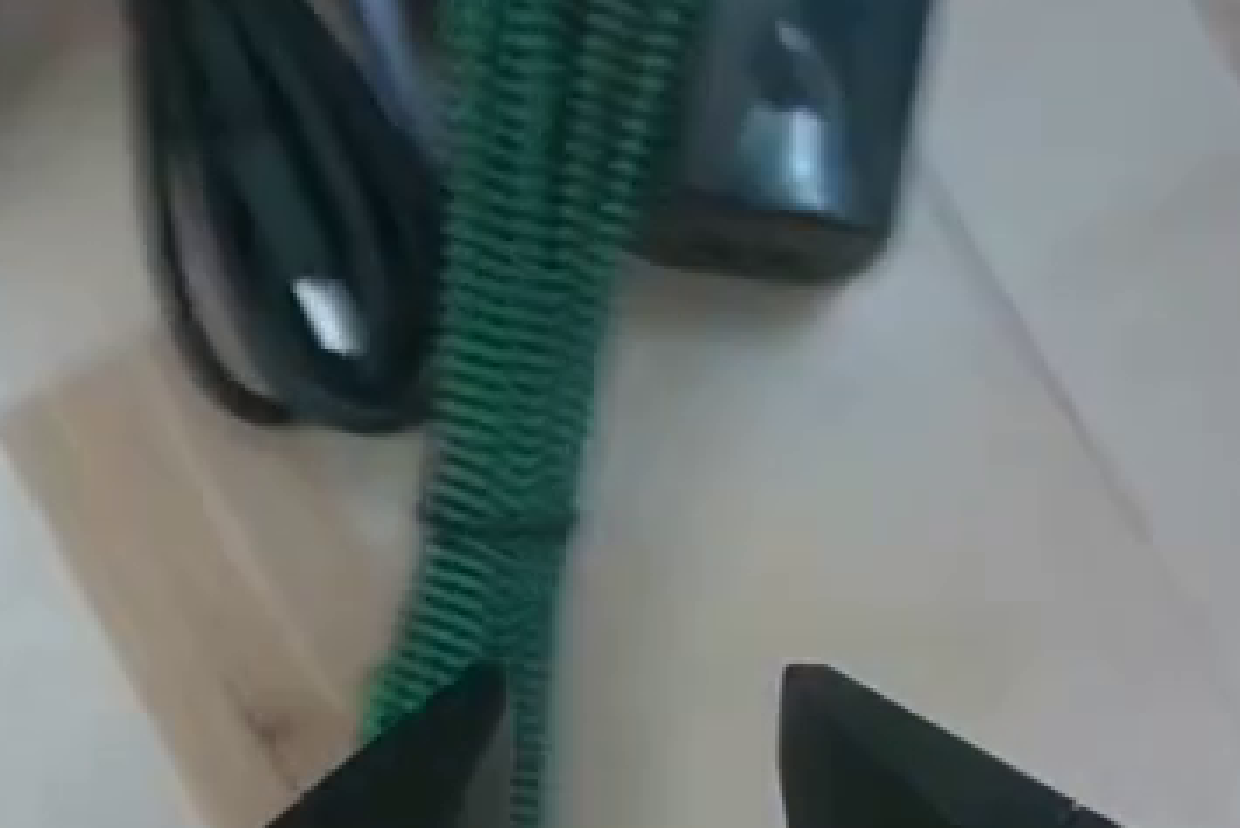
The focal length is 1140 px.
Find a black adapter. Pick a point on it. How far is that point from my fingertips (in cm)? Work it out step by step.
Where the fingertips would meet: at (653, 706), depth: about 10.9 cm
Black adapter: at (798, 85), depth: about 12.8 cm
Forward = object depth - fingertip depth = 12.8 - 10.9 = 1.9 cm
Right of the fingertips: about 1.8 cm
Down from the fingertips: about -6.7 cm
Straight-line distance = sqrt(forward^2 + right^2 + down^2) = sqrt(1.9^2 + 1.8^2 + (-6.7)^2) = 7.2 cm
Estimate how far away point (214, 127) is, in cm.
14.0
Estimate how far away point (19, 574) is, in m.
0.161
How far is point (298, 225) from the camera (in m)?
0.137
